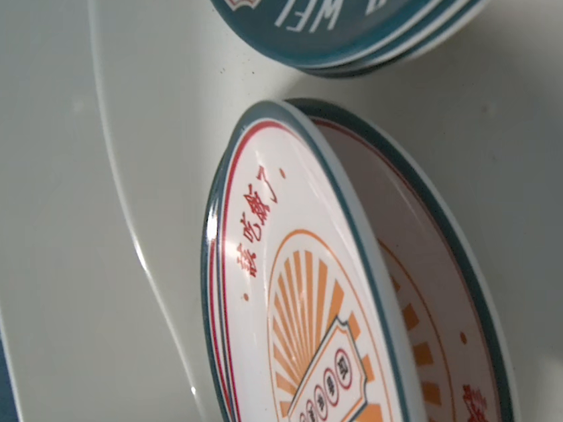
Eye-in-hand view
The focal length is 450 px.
Prompt: For the log: distance between the spot at pixel [44, 54] and the spot at pixel [200, 178] in centimeters? Format: JSON
Response: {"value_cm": 6.7}

Prompt: Please identify which of the spot at pixel [536, 124] and the spot at pixel [142, 122] is nearest the camera. Format: JSON
Response: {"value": "spot at pixel [536, 124]"}

Prompt: Relative to the spot at pixel [356, 345], how far back does the spot at pixel [200, 178] sit in centimeters? Format: JSON
Response: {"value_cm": 11.8}

